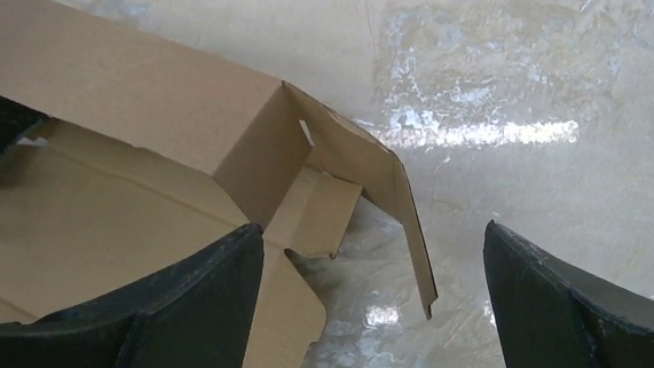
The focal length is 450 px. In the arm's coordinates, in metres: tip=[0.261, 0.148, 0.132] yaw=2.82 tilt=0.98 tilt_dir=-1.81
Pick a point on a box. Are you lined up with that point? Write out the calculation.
Box: pixel (172, 146)
Spot straight below the gripper: (399, 229)
Offset right in the image: about -0.077 m
Offset up in the image: about 0.031 m
Image right, in the arm's axes = (cos(yaw), sin(yaw)) = (cos(2.82), sin(2.82)) = (-0.949, 0.316)
Image up, in the arm's axes = (-sin(yaw), cos(yaw)) = (-0.316, -0.949)
Move = offset right * image right + offset up * image up = -0.077 * (-0.949, 0.316) + 0.031 * (-0.316, -0.949) = (0.063, -0.054) m
New position = tip + move = (0.261, 0.148) + (0.063, -0.054) = (0.324, 0.094) m
Distance to move = sqrt(0.063^2 + (-0.054)^2) = 0.083 m
Lined up (within 0.02 m)? 0.083 >= 0.02, so no
